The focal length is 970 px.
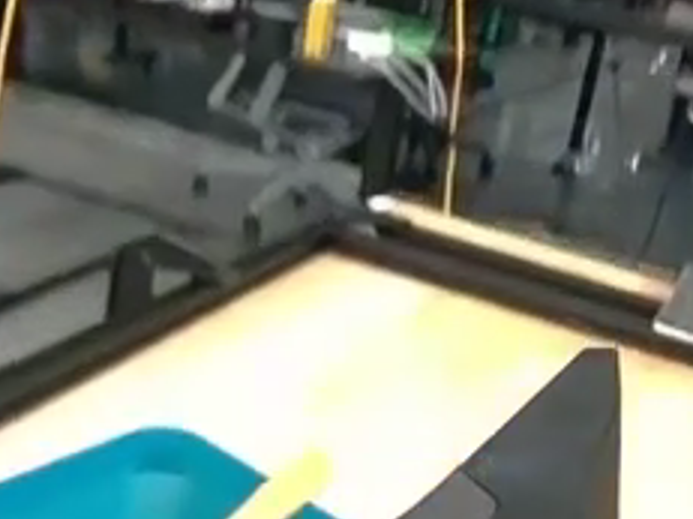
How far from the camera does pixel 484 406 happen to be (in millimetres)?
621

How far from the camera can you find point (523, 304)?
774 millimetres

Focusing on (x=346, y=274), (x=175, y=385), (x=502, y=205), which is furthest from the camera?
(x=502, y=205)

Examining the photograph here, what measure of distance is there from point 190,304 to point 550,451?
61.6 centimetres

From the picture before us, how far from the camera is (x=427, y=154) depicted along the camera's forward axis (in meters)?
2.56

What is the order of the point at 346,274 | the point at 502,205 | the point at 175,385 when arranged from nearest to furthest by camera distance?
the point at 175,385
the point at 346,274
the point at 502,205

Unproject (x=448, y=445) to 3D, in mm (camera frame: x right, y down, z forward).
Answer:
(60, 108, 574)

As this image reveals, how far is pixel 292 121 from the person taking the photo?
11.372 ft

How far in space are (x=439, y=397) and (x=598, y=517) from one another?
560 millimetres

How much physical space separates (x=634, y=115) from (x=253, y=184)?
140.0cm

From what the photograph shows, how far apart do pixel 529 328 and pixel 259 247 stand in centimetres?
21.3

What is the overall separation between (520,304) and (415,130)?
1.73 m

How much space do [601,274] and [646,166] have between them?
285.5 centimetres

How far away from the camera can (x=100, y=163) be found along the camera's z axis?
3.65 meters

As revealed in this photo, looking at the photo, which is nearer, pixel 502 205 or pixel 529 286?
pixel 529 286

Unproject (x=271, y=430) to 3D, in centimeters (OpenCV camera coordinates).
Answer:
(-3.8, 9.4, 57.0)

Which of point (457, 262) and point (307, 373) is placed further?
point (457, 262)

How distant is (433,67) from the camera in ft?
7.73

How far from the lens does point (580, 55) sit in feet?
11.52

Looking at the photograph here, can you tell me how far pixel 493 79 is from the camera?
11.908ft

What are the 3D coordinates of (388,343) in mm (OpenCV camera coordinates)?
(31, 58, 688)

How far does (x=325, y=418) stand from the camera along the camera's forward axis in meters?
0.59
